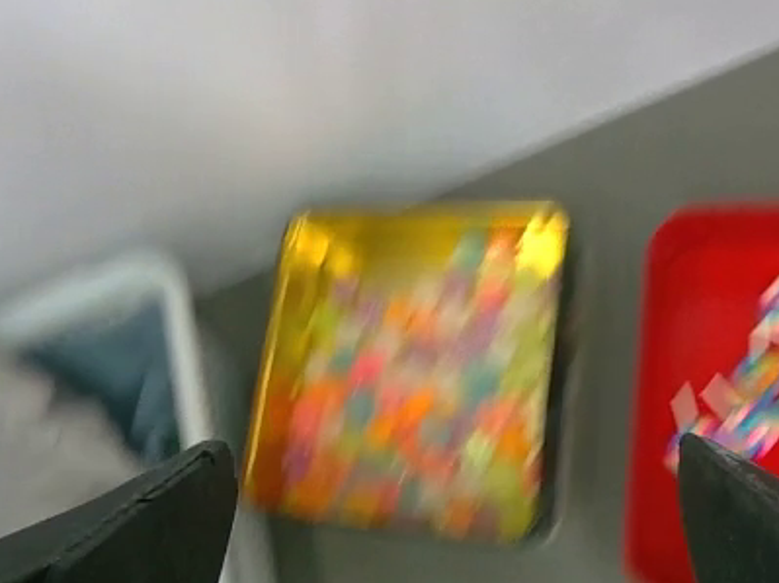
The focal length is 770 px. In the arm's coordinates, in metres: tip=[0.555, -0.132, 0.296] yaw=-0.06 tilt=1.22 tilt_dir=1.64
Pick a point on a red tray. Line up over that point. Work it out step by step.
Red tray: at (713, 258)
Where the gripper would land: (629, 552)
Gap right in the image ≈ 0.054 m
Gap up in the image ≈ 0.151 m
Image right, in the arm's axes = (cos(yaw), sin(yaw)) = (cos(-0.06), sin(-0.06)) = (0.998, -0.060)
Image up, in the arm's axes = (-sin(yaw), cos(yaw)) = (0.060, 0.998)
Move = gap right * image right + gap up * image up = 0.054 * (0.998, -0.060) + 0.151 * (0.060, 0.998) = (0.063, 0.147) m
Goal = tip + move = (0.555, -0.132) + (0.063, 0.147) = (0.618, 0.015) m
Distance to move = sqrt(0.063^2 + 0.147^2) = 0.160 m
Lined up before the move (within 0.02 m)? 0.160 >= 0.02, so no
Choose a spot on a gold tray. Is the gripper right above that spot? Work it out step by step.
Gold tray: at (383, 429)
Where the gripper would land: (629, 552)
Gap right in the image ≈ -0.136 m
Gap up in the image ≈ 0.072 m
Image right, in the arm's axes = (cos(yaw), sin(yaw)) = (cos(-0.06), sin(-0.06)) = (0.998, -0.060)
Image up, in the arm's axes = (-sin(yaw), cos(yaw)) = (0.060, 0.998)
Move = gap right * image right + gap up * image up = -0.136 * (0.998, -0.060) + 0.072 * (0.060, 0.998) = (-0.131, 0.080) m
Goal = tip + move = (0.555, -0.132) + (-0.131, 0.080) = (0.424, -0.052) m
Distance to move = sqrt((-0.131)^2 + 0.080^2) = 0.153 m
Lined up (within 0.02 m)? 0.153 >= 0.02, so no
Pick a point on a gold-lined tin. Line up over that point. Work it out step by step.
Gold-lined tin: at (334, 250)
Where the gripper would land: (629, 552)
Gap right in the image ≈ -0.167 m
Gap up in the image ≈ 0.187 m
Image right, in the arm's axes = (cos(yaw), sin(yaw)) = (cos(-0.06), sin(-0.06)) = (0.998, -0.060)
Image up, in the arm's axes = (-sin(yaw), cos(yaw)) = (0.060, 0.998)
Move = gap right * image right + gap up * image up = -0.167 * (0.998, -0.060) + 0.187 * (0.060, 0.998) = (-0.155, 0.197) m
Goal = tip + move = (0.555, -0.132) + (-0.155, 0.197) = (0.400, 0.065) m
Distance to move = sqrt((-0.155)^2 + 0.197^2) = 0.251 m
Lined up before the move (within 0.02 m)? 0.251 >= 0.02, so no
